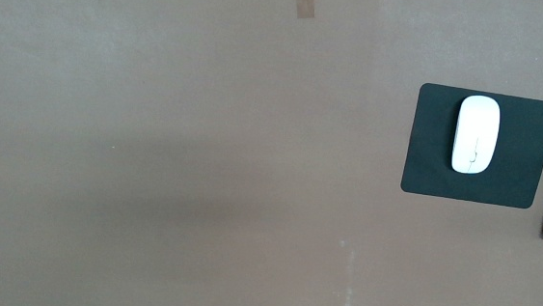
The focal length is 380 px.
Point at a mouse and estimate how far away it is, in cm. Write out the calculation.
Pixel: (476, 131)
Edges: (470, 173), (483, 96)
Span in the image = √((483 - 470)² + (173 - 96)²) = 78 px
True span ≈ 11.1 cm
Depth = focal length · true span / span in the image = 380 · 11.1 / 78 = 54.1 cm
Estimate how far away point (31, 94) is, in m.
0.541
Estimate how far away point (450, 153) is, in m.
0.558
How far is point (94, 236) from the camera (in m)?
0.593
